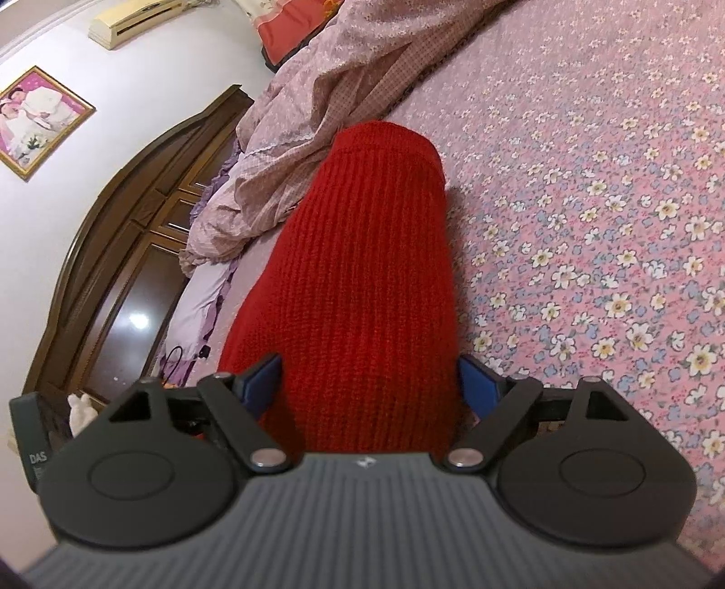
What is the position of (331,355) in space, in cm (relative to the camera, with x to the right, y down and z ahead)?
(-1.3, 2.8, 12.2)

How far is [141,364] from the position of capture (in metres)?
0.992

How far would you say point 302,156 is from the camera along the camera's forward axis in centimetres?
56.0

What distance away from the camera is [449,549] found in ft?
0.115

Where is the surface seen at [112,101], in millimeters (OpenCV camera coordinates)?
(-1406, -990, 1259)

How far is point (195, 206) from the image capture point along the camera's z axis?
131.9 centimetres

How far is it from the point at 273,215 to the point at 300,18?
2.129 meters

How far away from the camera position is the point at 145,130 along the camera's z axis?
4.543 feet

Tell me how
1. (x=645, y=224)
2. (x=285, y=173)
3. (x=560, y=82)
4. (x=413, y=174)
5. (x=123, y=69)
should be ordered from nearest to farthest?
(x=645, y=224) < (x=413, y=174) < (x=560, y=82) < (x=285, y=173) < (x=123, y=69)

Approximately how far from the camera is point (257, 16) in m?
1.841

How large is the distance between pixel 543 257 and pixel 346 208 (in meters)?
0.101

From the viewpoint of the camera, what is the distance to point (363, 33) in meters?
0.406

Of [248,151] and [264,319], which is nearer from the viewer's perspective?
[264,319]

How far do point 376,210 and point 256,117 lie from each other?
1004 millimetres

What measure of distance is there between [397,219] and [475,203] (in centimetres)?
9.0

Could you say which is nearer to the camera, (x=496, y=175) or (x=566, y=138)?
(x=566, y=138)

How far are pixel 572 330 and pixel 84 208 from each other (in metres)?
1.706

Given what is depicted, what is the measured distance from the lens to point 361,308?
0.131m

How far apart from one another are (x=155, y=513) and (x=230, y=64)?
260.2 cm

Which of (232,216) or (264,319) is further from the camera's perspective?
(232,216)

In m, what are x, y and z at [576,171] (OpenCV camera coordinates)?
(0.117, -0.062, 0.156)

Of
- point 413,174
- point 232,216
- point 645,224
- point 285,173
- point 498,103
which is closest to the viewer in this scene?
point 645,224

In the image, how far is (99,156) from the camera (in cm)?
118.1
